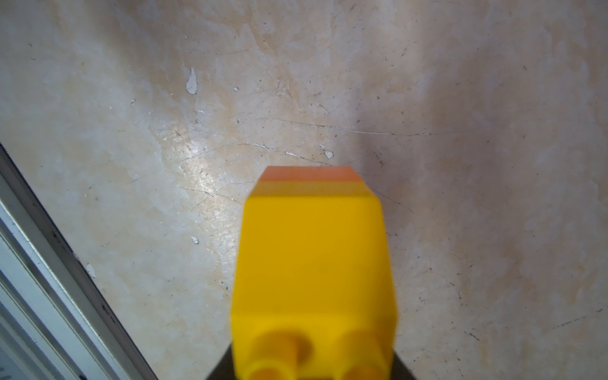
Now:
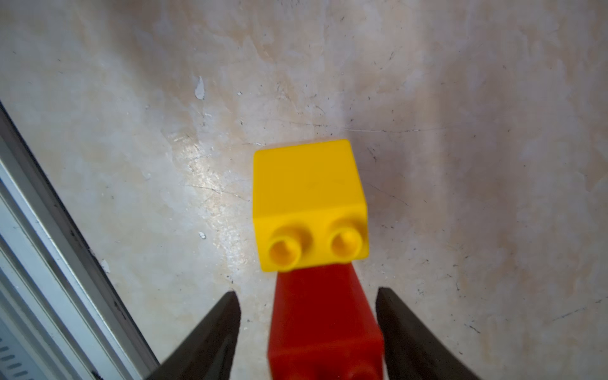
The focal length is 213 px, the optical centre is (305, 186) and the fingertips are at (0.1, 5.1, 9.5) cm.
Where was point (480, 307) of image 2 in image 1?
[481, 315]
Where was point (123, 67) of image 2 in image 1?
[105, 55]
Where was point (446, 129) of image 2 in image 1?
[458, 133]
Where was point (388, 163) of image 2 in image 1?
[395, 168]
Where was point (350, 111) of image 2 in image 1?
[356, 111]
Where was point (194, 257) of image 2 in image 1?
[187, 263]
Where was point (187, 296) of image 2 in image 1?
[179, 302]
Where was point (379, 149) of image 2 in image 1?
[387, 153]
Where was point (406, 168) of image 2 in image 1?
[414, 174]
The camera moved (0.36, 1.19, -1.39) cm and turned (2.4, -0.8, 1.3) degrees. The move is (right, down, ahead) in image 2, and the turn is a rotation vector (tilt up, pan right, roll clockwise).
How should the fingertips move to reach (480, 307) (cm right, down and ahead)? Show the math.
In image 1: (481, 315)
Lens distortion: small
Without the rotation = (481, 315) rotated by (-2.4, 0.8, -1.3) degrees = (494, 325)
Parallax in y = 325 − 307 = 18 px
Pixels from centre = 325 − 186 = 139 px
Depth = (focal length × move down − pixels from centre × move ahead) / parallax = (213 × 1.19 − 139 × (-1.39)) / 18 = (253.47 − (-193.21)) / 18 = 446.68 / 18 = 24.8 cm
Right of the camera ≈ 20.3 cm
Down from the camera ≈ 13.2 cm
From the fingertips = (right, down, depth) − fingertips = (20.3, 13.2, 24.8) − (0.1, 5.1, 9.5) = (20.2, 8.1, 15.3) cm
Would closing now pinch that exact spot? no
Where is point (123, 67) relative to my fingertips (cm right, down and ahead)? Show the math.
In image 1: (105, 55)
Lens distortion: small
Without the rotation = (105, 55) rotated by (-2.4, 0.8, -1.3) degrees = (112, 73)
Parallax in x = 112 − 123 = -11 px
Pixels from centre = 112 − 305 = -193 px
Depth = (focal length × move right − pixels from centre × move ahead) / parallax = (213 × 0.36 − (-193) × (-1.39)) / (-11) = (76.68 − 268.27) / (-11) = -191.59 / (-11) = 17.4 cm
Right of the camera ≈ -14.9 cm
Down from the camera ≈ -9.1 cm
From the fingertips = (right, down, depth) − fingertips = (-14.9, -9.1, 17.4) − (0.1, 5.1, 9.5) = (-15.0, -14.2, 7.9) cm
Would closing now pinch that exact spot? no
